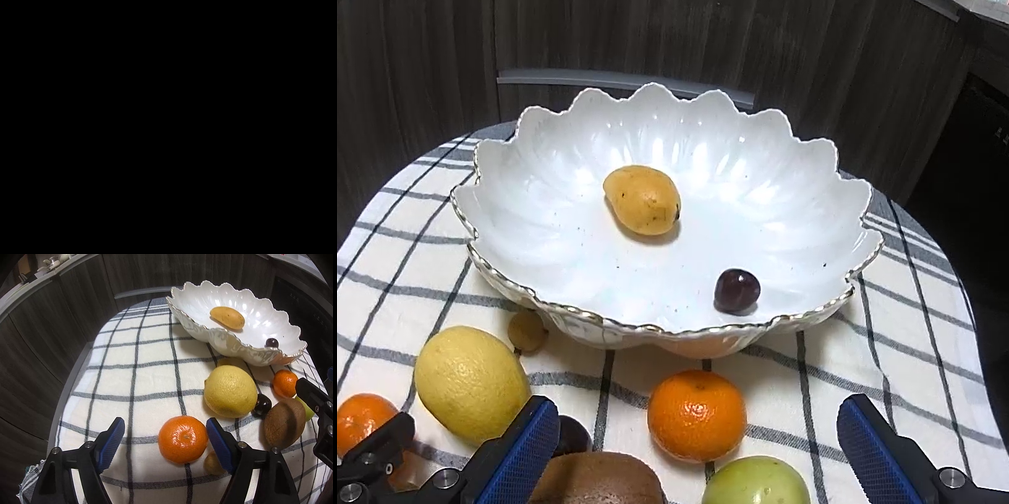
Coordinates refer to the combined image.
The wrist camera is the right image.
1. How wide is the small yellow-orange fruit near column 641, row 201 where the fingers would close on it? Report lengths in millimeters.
48 millimeters.
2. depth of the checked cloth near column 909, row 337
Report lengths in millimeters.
258 millimeters.
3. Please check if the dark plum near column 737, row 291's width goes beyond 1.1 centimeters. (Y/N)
Y.
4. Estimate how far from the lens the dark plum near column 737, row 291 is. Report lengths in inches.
8.9 inches.
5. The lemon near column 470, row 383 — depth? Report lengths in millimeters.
140 millimeters.
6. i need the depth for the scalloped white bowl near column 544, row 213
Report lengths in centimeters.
27.6 centimeters.
